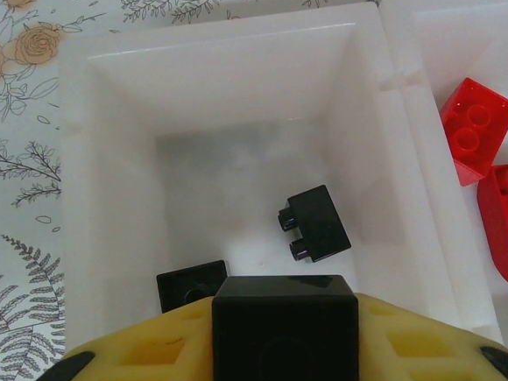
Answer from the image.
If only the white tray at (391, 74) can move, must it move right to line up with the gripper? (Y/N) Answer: N
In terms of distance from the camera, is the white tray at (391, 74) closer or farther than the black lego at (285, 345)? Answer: farther
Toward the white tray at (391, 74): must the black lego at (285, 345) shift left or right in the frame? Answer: right
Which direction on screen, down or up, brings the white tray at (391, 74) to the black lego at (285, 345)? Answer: down
